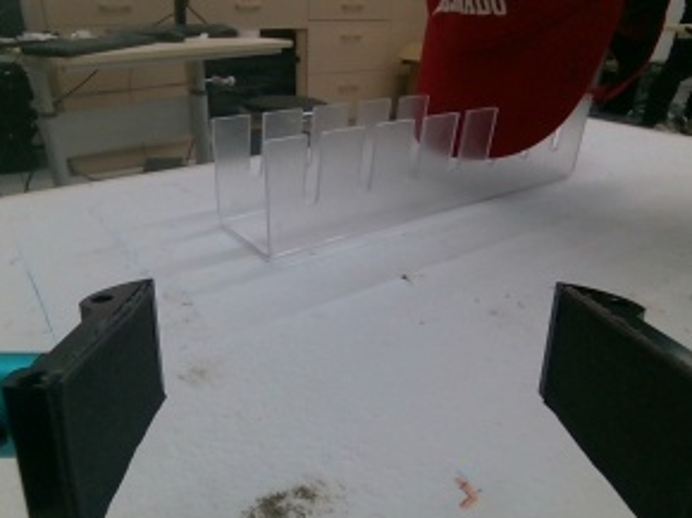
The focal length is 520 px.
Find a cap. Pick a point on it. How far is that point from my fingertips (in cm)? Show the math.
Where the fingertips would meet: pixel (344, 320), depth ≈ 11.4 cm
Cap: pixel (514, 53), depth ≈ 33.9 cm
Ahead = object depth − fingertip depth = 33.9 − 11.4 = 22.5 cm
Right of the fingertips ≈ 13.1 cm
Down from the fingertips ≈ -16.1 cm
Distance = √(ahead² + right² + down²) = √(22.5² + 13.1² + (-16.1)²) = 30.6 cm
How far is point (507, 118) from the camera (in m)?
0.36
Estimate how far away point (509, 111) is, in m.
0.35
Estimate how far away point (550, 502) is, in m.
0.16
